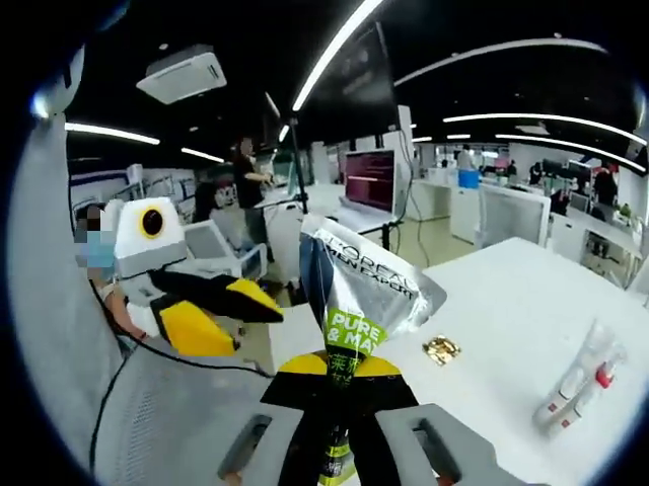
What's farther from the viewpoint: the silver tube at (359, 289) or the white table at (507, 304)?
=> The white table
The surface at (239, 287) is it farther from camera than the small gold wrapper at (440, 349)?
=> No
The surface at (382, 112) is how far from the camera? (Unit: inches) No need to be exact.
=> 19 in
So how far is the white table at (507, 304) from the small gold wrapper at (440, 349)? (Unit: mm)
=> 261 mm
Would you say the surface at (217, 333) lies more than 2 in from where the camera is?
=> Yes
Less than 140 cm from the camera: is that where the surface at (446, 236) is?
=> No
